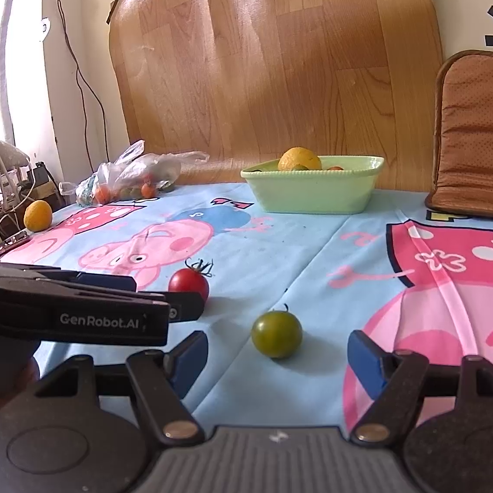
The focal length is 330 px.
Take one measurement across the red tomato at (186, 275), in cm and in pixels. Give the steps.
Physical size ~ 2.4 cm
Opposite edges: (174, 272), (207, 282)
Apparent size = sqrt((207 - 174)**2 + (282 - 272)**2) = 34 px
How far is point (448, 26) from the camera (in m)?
0.341
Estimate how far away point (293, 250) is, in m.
0.288
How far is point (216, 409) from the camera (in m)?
0.142
